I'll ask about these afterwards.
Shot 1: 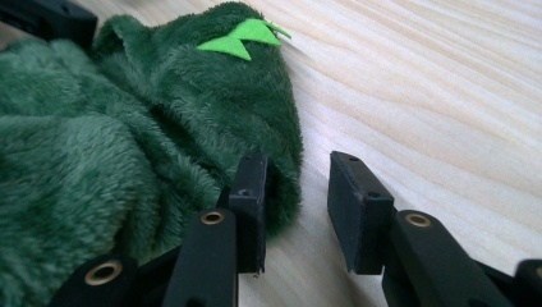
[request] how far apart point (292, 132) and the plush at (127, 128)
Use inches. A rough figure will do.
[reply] 2 inches
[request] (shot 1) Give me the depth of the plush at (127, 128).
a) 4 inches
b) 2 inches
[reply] a)
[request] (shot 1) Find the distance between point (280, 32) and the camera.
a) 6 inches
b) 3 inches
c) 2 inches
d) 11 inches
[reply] a)
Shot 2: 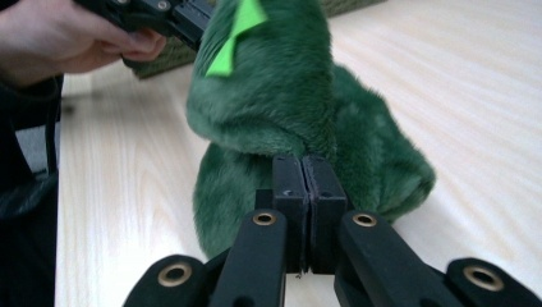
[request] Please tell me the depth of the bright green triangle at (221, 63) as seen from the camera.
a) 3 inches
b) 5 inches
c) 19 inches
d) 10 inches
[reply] b)
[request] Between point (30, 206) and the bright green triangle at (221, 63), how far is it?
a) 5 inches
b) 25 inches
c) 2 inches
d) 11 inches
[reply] d)
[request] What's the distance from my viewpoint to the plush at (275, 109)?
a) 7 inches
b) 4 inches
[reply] b)
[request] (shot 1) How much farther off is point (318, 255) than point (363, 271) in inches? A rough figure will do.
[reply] 1 inch
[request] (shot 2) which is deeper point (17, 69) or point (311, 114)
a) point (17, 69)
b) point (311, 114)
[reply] a)
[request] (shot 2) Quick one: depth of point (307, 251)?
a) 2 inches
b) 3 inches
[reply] b)
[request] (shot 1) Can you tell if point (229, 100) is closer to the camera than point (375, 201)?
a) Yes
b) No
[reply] b)
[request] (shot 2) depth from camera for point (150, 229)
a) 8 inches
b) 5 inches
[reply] a)
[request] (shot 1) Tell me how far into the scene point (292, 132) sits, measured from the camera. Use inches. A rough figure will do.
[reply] 4 inches
